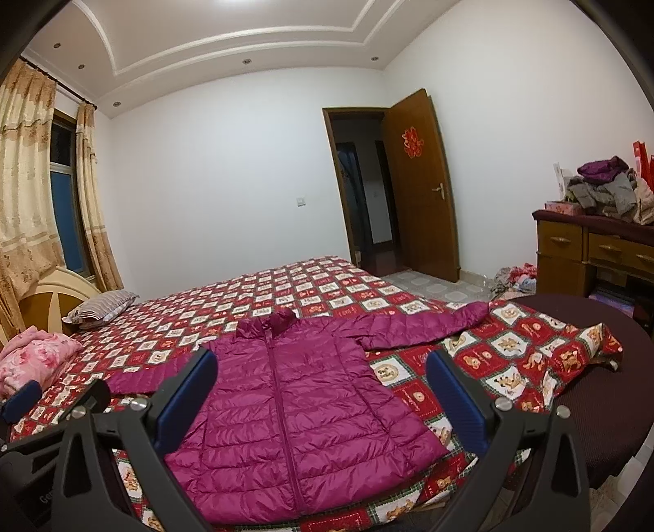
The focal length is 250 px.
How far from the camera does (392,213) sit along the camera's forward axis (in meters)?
4.361

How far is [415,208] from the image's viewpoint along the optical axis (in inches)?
103.67

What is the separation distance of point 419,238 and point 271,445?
2792 millimetres

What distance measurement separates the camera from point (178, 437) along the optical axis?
0.073m

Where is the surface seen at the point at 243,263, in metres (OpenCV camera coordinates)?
(-0.777, -0.157, 2.448)

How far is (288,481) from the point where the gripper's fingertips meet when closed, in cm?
27.6

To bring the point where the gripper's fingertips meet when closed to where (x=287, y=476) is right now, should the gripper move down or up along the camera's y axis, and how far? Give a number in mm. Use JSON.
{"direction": "down", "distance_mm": 235}

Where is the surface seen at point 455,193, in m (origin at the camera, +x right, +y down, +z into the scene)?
(1.291, -0.823, 2.062)

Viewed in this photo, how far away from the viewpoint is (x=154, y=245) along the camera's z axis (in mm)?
2135

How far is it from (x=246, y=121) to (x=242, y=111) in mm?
137

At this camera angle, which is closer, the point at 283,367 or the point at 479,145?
the point at 283,367

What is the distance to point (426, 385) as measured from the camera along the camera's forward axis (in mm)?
409

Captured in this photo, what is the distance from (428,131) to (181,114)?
2.520m

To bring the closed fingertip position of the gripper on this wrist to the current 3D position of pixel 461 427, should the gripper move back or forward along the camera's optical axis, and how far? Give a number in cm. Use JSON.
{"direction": "back", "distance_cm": 5.2}

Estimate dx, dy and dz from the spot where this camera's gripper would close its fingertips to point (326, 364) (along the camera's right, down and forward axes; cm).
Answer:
(1.3, 14.8, 39.4)

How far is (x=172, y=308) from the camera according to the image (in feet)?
4.016

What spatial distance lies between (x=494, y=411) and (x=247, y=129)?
274.1 centimetres

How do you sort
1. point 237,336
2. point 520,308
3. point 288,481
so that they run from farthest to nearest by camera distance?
point 237,336, point 520,308, point 288,481

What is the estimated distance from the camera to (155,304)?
1.411 metres

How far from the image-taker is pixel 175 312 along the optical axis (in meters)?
1.137

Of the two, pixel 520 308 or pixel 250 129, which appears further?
pixel 250 129

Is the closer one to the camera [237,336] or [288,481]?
[288,481]

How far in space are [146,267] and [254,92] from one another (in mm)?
2163

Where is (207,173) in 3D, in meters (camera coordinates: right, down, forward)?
(-1.118, -1.045, 2.159)

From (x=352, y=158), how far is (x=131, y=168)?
3450 mm

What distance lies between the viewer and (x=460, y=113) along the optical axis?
1.556m

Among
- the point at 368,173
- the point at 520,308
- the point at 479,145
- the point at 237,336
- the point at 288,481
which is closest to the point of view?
the point at 288,481
